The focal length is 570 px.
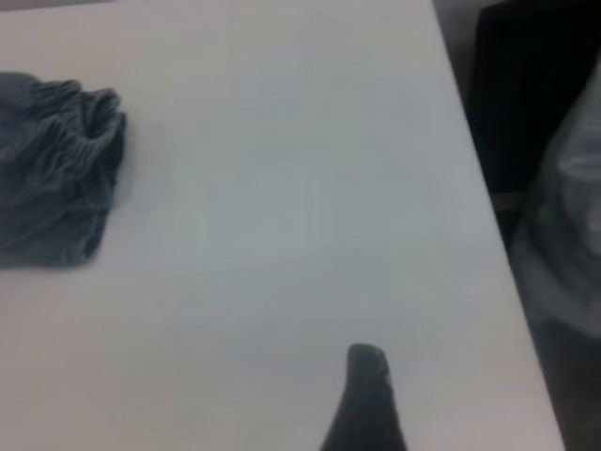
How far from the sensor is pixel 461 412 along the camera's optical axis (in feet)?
1.288

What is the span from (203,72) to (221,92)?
0.120ft

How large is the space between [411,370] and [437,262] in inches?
14.19

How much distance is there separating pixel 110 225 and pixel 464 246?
0.299 m

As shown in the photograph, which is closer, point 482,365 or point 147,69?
point 482,365

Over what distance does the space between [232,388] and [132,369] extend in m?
0.076

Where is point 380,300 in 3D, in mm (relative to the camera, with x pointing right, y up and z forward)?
(66, -54, 443)

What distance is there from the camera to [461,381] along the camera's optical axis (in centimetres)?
40.5

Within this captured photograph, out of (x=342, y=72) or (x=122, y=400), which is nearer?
(x=122, y=400)

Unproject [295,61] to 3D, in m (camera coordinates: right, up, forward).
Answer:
(0.000, 0.177, 0.599)

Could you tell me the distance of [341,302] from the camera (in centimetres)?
44.4

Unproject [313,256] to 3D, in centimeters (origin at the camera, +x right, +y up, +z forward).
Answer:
(1.5, -2.1, 46.8)

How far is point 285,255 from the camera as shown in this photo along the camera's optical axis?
470 mm

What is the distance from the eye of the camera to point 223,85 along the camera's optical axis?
1.919ft

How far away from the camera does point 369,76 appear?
580 mm

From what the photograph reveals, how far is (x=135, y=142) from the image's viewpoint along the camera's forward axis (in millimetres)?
549

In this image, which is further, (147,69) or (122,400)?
(147,69)

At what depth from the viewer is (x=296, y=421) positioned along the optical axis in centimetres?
39.6

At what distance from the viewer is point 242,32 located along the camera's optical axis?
63.0 cm

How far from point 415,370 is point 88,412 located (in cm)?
35.8

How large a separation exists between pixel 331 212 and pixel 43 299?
0.244 metres
